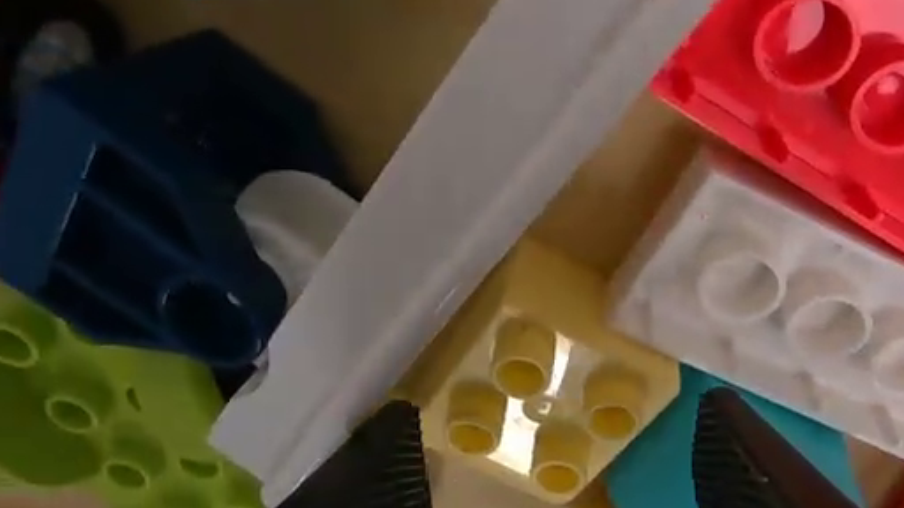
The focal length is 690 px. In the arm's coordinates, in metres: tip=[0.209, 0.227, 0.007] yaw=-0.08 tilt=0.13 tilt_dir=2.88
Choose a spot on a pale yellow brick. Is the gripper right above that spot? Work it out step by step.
Pale yellow brick: pixel (585, 397)
Going straight down, the gripper lands at: (570, 367)
Gap right in the image ≈ 0.003 m
Gap up in the image ≈ -0.007 m
Image right, in the arm's axes = (cos(yaw), sin(yaw)) = (cos(-0.08), sin(-0.08)) = (0.997, -0.080)
Image up, in the arm's axes = (-sin(yaw), cos(yaw)) = (0.080, 0.997)
Move = gap right * image right + gap up * image up = 0.003 * (0.997, -0.080) + (-0.007) * (0.080, 0.997) = (0.002, -0.007) m
New position = tip + move = (0.209, 0.227) + (0.002, -0.007) = (0.211, 0.220) m
Distance to move = sqrt(0.002^2 + (-0.007)^2) = 0.007 m
Lined up (within 0.02 m)? 0.007 < 0.02, so yes
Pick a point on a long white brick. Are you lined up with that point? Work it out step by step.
Long white brick: pixel (823, 325)
Going straight down, the gripper lands at: (570, 367)
Gap right in the image ≈ 0.039 m
Gap up in the image ≈ 0.004 m
Image right, in the arm's axes = (cos(yaw), sin(yaw)) = (cos(-0.08), sin(-0.08)) = (0.997, -0.080)
Image up, in the arm's axes = (-sin(yaw), cos(yaw)) = (0.080, 0.997)
Move = gap right * image right + gap up * image up = 0.039 * (0.997, -0.080) + 0.004 * (0.080, 0.997) = (0.039, 0.001) m
New position = tip + move = (0.209, 0.227) + (0.039, 0.001) = (0.248, 0.228) m
Distance to move = sqrt(0.039^2 + 0.001^2) = 0.039 m
Lined up (within 0.02 m)? 0.039 >= 0.02, so no
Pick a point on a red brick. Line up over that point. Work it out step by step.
Red brick: pixel (903, 97)
Going straight down, the gripper lands at: (570, 367)
Gap right in the image ≈ 0.044 m
Gap up in the image ≈ 0.042 m
Image right, in the arm's axes = (cos(yaw), sin(yaw)) = (cos(-0.08), sin(-0.08)) = (0.997, -0.080)
Image up, in the arm's axes = (-sin(yaw), cos(yaw)) = (0.080, 0.997)
Move = gap right * image right + gap up * image up = 0.044 * (0.997, -0.080) + 0.042 * (0.080, 0.997) = (0.047, 0.038) m
New position = tip + move = (0.209, 0.227) + (0.047, 0.038) = (0.256, 0.265) m
Distance to move = sqrt(0.047^2 + 0.038^2) = 0.060 m
Lined up before the move (within 0.02 m)? 0.060 >= 0.02, so no
